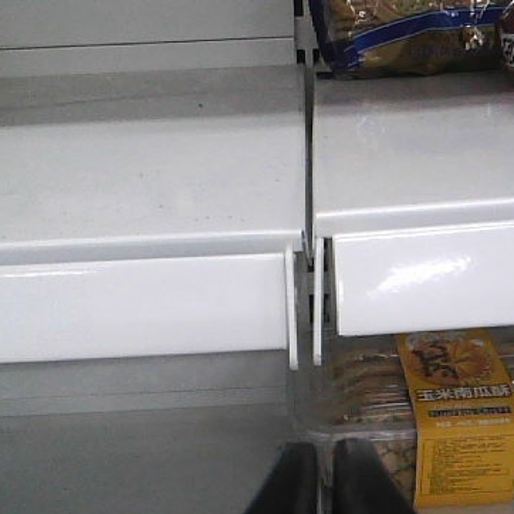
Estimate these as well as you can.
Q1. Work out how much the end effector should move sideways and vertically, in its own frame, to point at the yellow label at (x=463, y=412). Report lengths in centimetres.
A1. The gripper should go 9.7 centimetres to the right and 15.9 centimetres down.

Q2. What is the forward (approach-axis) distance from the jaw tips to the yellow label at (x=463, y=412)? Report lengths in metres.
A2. About 0.318 metres.

